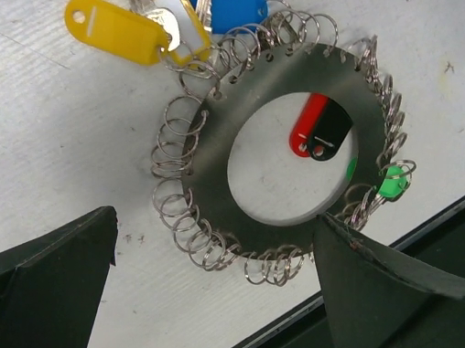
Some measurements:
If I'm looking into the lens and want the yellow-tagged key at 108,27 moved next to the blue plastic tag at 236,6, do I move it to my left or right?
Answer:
left
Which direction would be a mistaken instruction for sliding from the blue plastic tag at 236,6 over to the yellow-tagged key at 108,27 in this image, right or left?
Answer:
right
